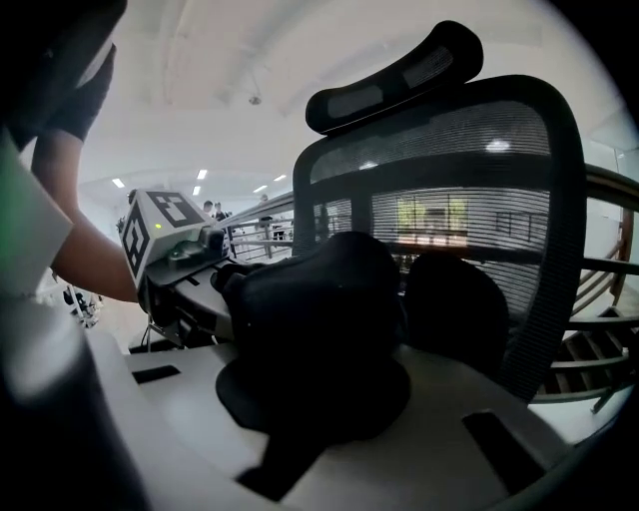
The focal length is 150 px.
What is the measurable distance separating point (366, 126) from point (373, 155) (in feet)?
0.222

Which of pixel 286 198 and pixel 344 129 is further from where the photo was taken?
pixel 286 198

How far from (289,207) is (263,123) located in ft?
12.755

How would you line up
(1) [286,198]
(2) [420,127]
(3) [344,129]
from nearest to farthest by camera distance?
(2) [420,127] → (3) [344,129] → (1) [286,198]

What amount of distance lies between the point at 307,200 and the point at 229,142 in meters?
4.560

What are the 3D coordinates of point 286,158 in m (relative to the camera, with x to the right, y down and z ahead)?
(-1.163, -3.189, 4.485)

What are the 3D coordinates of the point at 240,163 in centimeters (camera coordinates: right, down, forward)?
(-257.1, -287.8, 404.4)

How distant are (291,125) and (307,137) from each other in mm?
708

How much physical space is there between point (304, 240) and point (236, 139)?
4.545 metres

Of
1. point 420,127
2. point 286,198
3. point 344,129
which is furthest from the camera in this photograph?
point 286,198

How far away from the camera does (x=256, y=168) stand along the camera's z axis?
4569 mm

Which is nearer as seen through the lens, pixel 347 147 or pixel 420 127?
pixel 420 127

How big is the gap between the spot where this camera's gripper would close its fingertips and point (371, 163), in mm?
266

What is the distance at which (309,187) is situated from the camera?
0.331 metres

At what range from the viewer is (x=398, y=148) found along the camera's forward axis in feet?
0.653

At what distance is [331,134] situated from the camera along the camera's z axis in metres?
0.276

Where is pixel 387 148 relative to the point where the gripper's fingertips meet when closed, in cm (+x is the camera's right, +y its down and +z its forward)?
(12.0, -23.0, 10.5)

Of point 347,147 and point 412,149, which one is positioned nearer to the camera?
point 412,149

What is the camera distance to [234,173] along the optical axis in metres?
4.445

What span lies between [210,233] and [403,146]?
29.8cm

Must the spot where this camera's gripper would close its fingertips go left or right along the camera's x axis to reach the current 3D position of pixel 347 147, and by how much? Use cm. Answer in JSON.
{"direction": "right", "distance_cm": 6.1}

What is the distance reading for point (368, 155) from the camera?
0.236 metres

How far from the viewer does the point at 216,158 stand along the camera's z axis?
3.417 m

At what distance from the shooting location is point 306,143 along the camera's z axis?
4.019 metres

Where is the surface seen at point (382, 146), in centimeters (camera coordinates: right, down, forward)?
(10.7, -18.5, 21.6)

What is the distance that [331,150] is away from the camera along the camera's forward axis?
0.285 meters
